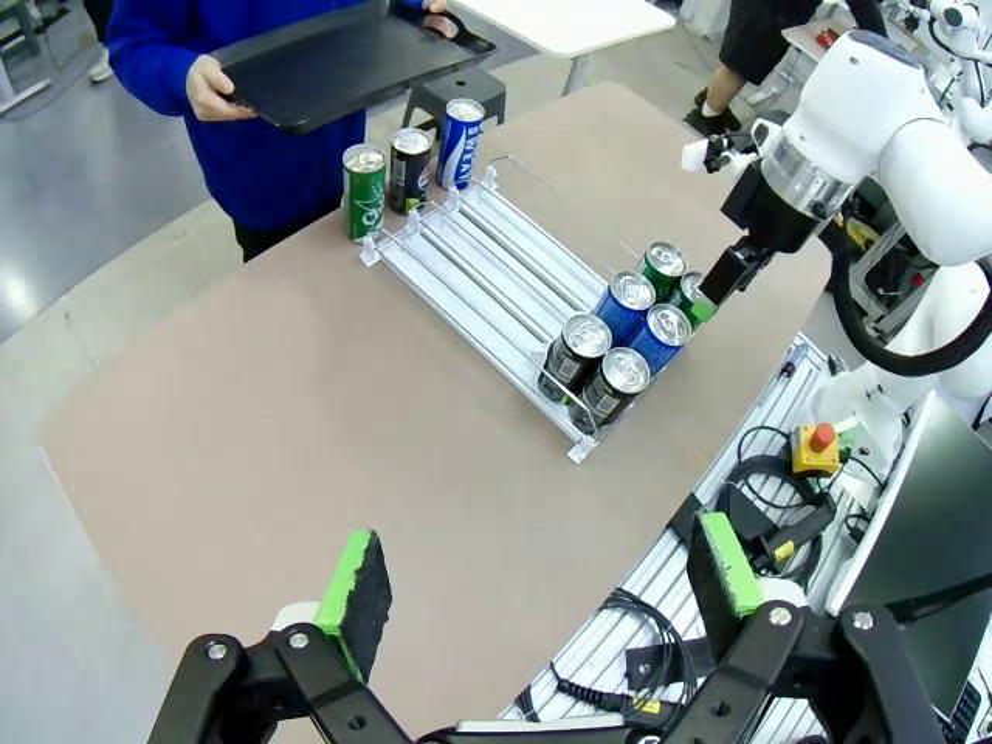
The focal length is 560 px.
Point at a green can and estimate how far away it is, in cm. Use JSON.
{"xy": [363, 158], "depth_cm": 61.6}
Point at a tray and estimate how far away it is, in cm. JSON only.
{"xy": [487, 262], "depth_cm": 73.7}
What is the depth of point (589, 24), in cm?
118.2
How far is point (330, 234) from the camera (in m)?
0.71
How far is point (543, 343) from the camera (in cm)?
69.5
